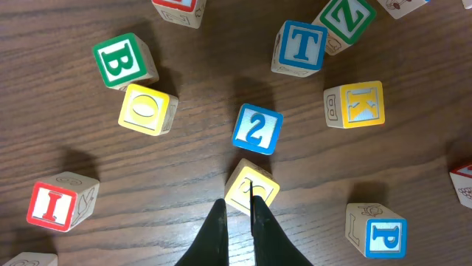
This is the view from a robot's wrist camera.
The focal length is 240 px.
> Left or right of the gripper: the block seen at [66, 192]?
left
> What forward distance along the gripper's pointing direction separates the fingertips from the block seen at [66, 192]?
6.0 centimetres
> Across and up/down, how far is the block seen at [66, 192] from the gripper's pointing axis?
left 11.6 centimetres, down 3.6 centimetres
